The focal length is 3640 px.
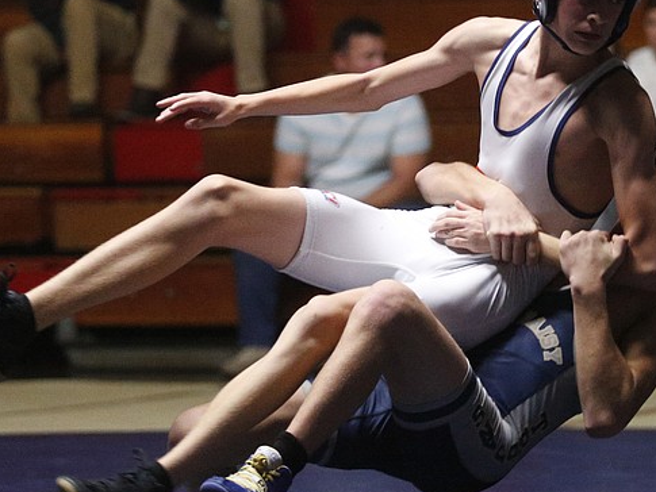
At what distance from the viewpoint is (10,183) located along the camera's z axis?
13.0m

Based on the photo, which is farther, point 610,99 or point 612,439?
point 612,439

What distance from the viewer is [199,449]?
555cm

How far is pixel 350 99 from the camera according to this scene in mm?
6346

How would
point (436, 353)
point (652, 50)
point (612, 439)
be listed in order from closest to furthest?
point (436, 353), point (612, 439), point (652, 50)

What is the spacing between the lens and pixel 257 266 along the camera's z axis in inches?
460

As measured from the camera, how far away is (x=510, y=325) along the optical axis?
617cm

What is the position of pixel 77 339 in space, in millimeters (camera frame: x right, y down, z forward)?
(-879, 330, 12792)

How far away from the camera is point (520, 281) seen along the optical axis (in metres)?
6.07

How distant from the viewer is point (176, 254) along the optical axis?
5.80 metres

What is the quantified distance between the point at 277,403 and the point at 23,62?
7.91 m

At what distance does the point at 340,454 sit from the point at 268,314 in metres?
5.75

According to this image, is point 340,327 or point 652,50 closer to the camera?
point 340,327

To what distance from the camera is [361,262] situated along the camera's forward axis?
20.2 ft

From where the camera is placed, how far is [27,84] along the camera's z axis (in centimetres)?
1346

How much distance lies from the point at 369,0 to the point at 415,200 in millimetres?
2386

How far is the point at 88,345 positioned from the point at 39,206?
0.52 m

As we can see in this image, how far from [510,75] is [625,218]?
0.52 m

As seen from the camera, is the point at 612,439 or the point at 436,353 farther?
the point at 612,439

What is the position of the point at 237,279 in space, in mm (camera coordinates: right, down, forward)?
(-293, 107, 11778)

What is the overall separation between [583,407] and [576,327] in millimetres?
145

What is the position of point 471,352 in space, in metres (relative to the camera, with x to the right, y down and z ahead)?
(0.24, 0.18, 6.16)

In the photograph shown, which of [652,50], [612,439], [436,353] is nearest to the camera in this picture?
[436,353]
